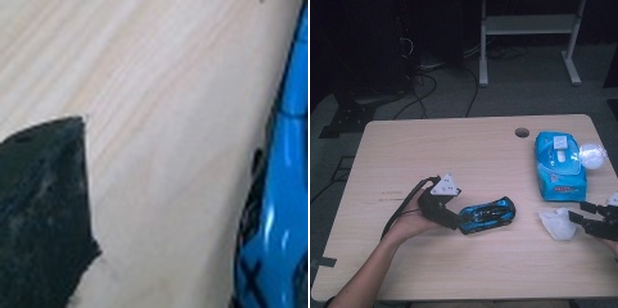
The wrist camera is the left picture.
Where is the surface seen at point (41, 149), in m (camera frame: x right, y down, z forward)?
(-0.015, -0.001, 0.089)

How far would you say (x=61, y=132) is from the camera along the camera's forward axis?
0.308 feet

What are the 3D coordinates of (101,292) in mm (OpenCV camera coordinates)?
(-12, 35, 163)

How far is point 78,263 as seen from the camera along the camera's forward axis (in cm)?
9.8

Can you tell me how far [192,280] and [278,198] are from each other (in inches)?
1.37

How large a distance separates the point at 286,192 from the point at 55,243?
0.218ft

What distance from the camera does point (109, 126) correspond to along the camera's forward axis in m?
0.186

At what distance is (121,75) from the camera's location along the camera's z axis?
0.194 meters

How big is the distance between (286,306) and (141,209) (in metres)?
0.053

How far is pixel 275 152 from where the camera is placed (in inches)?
5.73

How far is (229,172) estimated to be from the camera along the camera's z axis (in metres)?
0.172

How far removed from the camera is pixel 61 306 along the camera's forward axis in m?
0.092

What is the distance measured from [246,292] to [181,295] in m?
0.025

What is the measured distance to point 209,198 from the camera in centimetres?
16.9

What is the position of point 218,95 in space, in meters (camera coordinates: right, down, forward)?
(0.020, -0.017, 0.184)

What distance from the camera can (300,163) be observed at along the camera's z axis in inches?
5.56
